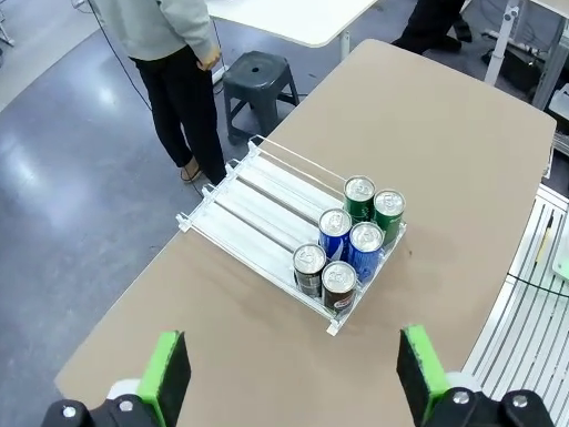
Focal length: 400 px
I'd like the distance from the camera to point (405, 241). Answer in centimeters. 73.9cm, roughly.
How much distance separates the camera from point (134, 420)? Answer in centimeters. Somewhere near 9.1cm.
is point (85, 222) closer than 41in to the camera Nope.
